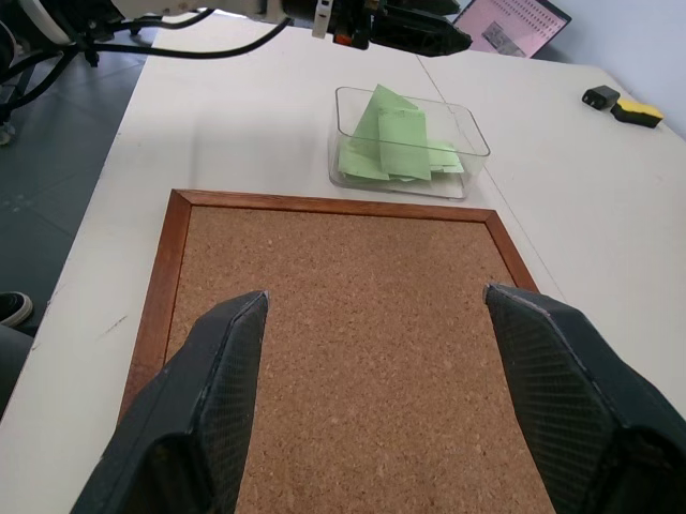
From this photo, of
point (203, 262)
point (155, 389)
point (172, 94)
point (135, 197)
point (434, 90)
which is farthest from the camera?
point (434, 90)

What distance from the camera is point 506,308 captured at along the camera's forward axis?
0.303 ft

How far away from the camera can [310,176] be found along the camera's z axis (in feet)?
1.329

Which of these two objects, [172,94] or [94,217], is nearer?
[94,217]

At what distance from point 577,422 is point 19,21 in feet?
1.221

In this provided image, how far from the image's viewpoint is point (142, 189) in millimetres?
348

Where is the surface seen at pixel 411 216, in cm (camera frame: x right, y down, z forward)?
(6.5, -3.6, 37.4)

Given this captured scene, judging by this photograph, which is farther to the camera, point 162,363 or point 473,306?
point 473,306

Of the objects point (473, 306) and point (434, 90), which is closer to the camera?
point (473, 306)

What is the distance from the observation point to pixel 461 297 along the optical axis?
321 mm

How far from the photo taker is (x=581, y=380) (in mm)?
65

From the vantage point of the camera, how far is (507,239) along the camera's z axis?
0.381 m

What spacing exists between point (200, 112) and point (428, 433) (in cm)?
38.0

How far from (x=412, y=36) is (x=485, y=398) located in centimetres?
26.9

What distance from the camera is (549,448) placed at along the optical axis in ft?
0.243

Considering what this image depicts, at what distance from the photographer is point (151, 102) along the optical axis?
442 mm

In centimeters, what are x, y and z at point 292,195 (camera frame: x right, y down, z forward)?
(-4.1, -5.6, 37.8)

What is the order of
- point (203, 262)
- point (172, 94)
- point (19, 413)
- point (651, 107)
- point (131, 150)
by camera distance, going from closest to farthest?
point (19, 413), point (203, 262), point (131, 150), point (172, 94), point (651, 107)

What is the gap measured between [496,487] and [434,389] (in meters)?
0.061

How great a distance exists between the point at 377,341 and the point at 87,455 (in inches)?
6.75

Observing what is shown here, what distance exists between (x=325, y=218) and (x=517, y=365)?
0.274 m

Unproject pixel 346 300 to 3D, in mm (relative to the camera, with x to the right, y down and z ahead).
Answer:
(6, 30, 296)

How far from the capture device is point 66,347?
241mm
